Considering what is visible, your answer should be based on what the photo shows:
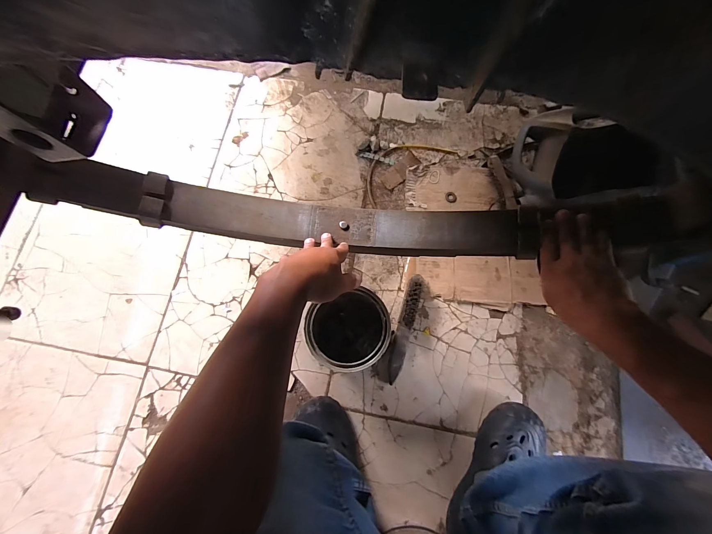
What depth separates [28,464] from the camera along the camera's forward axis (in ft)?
1.976

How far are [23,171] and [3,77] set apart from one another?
17.7 centimetres

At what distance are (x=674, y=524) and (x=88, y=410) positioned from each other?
90.8 cm

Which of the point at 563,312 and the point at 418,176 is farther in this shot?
the point at 418,176

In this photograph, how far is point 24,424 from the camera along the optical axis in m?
0.619

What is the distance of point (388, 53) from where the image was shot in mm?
164

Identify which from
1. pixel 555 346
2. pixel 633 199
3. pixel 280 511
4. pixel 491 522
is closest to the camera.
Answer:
pixel 280 511

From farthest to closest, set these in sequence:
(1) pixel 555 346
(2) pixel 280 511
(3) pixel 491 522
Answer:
(1) pixel 555 346, (3) pixel 491 522, (2) pixel 280 511

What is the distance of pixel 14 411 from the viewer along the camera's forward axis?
617mm

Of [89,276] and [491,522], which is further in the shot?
[89,276]

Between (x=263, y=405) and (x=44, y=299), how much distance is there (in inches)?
31.32

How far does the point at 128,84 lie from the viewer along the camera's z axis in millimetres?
900

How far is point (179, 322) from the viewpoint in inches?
27.32

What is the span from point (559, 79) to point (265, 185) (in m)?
0.704

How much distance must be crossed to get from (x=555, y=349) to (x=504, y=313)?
12.8cm

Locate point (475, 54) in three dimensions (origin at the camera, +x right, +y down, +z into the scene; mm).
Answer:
(64, -112, 161)

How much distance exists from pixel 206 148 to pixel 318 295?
3.009ft

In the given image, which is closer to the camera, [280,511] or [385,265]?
[280,511]

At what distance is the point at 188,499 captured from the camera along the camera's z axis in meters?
0.197

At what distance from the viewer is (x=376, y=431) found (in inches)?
24.32

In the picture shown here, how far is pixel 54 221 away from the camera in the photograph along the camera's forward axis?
0.762 meters

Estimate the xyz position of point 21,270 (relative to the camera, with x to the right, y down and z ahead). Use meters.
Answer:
(-0.798, 0.009, 0.726)

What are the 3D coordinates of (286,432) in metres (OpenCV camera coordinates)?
(-0.067, 0.160, 0.295)
